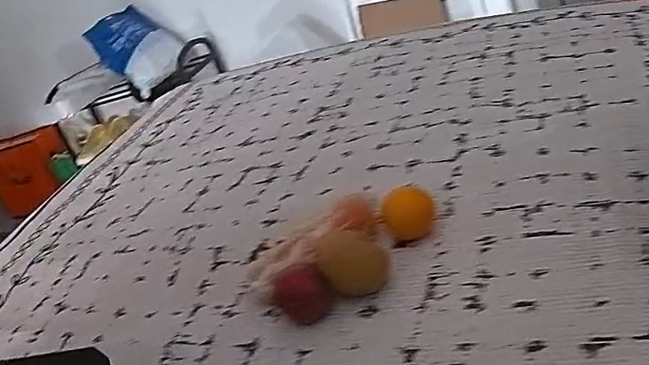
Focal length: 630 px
Look at the small orange at <409, 213>: is the red fruit at <302, 295> to its left or its right in the photo?
left
To bring the small orange at <409, 213> over to the red fruit at <302, 295>, does the robot need to move it down or up in the image?
down
Does the small orange at <409, 213> span more than 5 cm in width?
no
Is the 1 cm opening of the gripper wide enough for the red fruit at <302, 295>?
no
